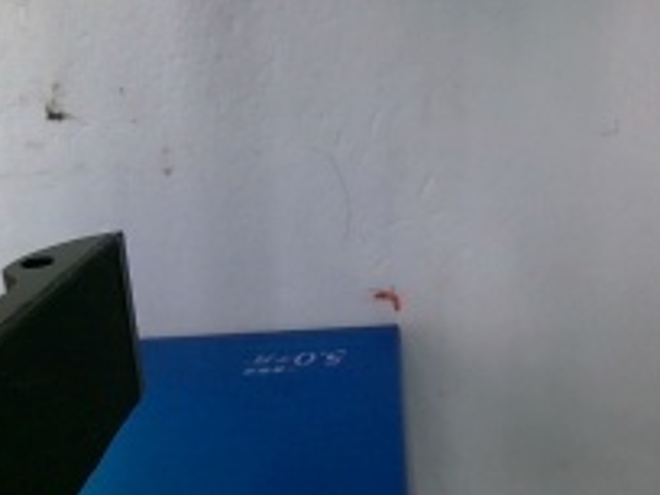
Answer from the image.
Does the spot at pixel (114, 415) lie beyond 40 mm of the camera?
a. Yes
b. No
a

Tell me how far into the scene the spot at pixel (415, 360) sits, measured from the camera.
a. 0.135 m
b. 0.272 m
b

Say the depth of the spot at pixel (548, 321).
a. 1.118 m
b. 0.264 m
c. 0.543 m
b

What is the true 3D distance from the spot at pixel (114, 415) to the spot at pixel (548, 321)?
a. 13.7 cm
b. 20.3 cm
b

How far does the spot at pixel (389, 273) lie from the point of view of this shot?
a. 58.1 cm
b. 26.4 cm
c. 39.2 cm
b

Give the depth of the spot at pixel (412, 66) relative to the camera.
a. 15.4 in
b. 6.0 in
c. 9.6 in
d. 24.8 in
c

